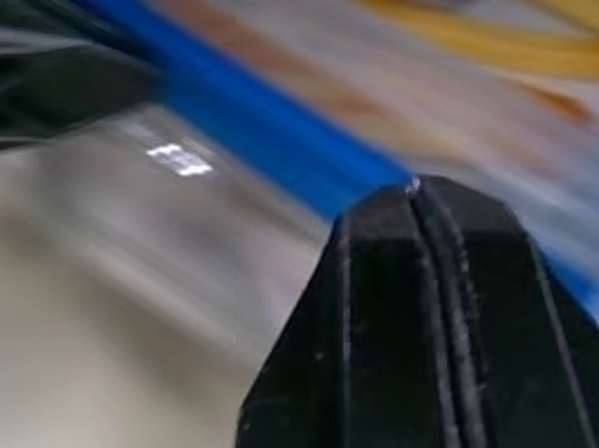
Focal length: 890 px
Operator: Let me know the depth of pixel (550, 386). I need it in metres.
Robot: It's about 0.063 metres away.
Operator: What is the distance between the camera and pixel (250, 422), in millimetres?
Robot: Around 66 millimetres.
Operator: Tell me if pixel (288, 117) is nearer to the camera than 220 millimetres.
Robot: Yes
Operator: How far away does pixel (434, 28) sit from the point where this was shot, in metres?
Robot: It's 0.202 metres away.
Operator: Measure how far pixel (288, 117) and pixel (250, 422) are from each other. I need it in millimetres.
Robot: Somewhere around 72 millimetres.
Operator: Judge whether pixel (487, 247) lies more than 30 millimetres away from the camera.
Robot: Yes
